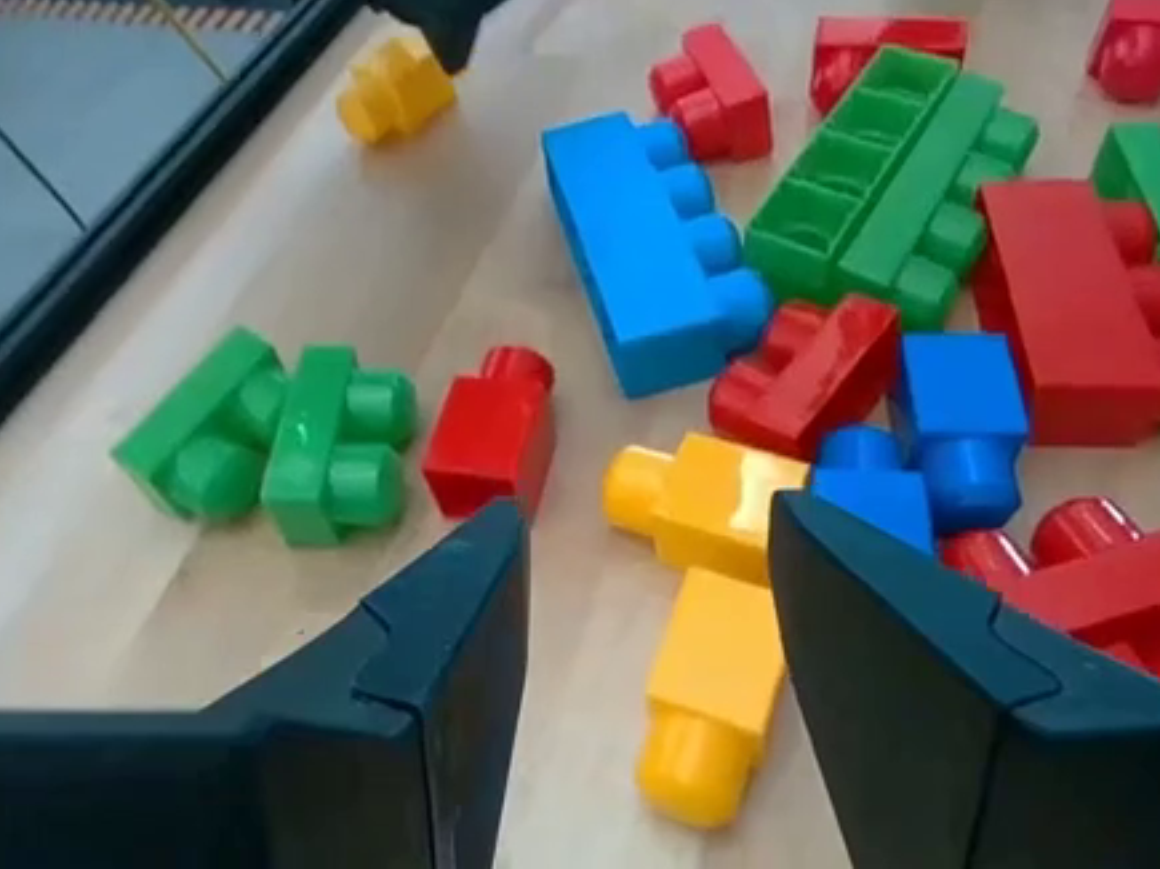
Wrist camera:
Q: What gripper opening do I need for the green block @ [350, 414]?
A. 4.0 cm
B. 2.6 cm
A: A.
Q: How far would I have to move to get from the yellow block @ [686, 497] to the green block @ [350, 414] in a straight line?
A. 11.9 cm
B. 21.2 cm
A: A.
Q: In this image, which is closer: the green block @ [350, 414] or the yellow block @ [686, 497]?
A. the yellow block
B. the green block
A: A.
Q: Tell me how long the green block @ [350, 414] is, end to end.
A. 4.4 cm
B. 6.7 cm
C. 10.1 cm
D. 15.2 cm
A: B.
